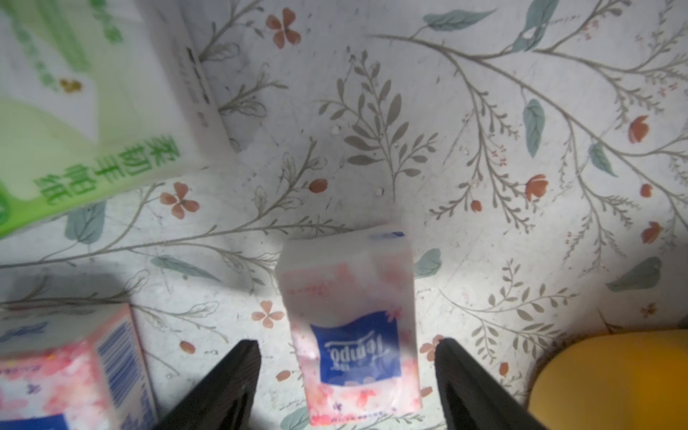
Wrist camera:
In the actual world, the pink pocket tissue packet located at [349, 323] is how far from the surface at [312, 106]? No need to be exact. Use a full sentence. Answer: distance from the pink pocket tissue packet located at [349, 323] to the surface at [312, 106] is roughly 79 millimetres
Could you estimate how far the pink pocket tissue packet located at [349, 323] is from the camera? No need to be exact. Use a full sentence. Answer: From the lens, the pink pocket tissue packet located at [349, 323] is about 86 millimetres away.
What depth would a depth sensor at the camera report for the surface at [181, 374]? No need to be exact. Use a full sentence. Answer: The range from the camera to the surface at [181, 374] is 122 millimetres.
